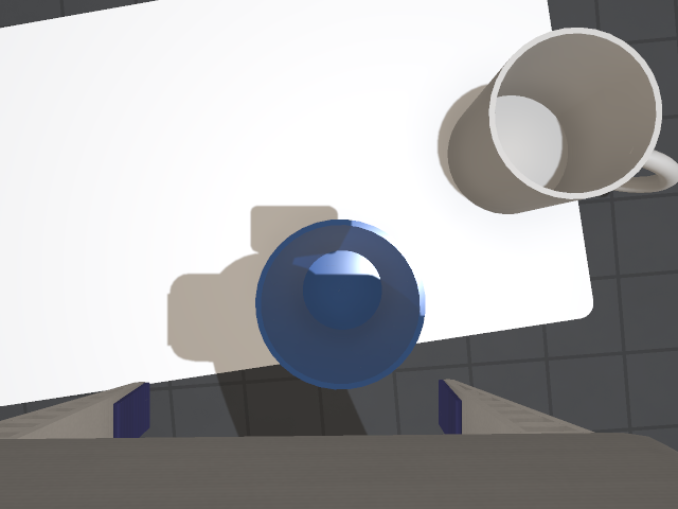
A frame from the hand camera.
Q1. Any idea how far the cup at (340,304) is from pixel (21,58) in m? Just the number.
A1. 0.296

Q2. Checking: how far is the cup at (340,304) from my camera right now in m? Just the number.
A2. 0.286

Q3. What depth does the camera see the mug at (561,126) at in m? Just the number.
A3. 0.281

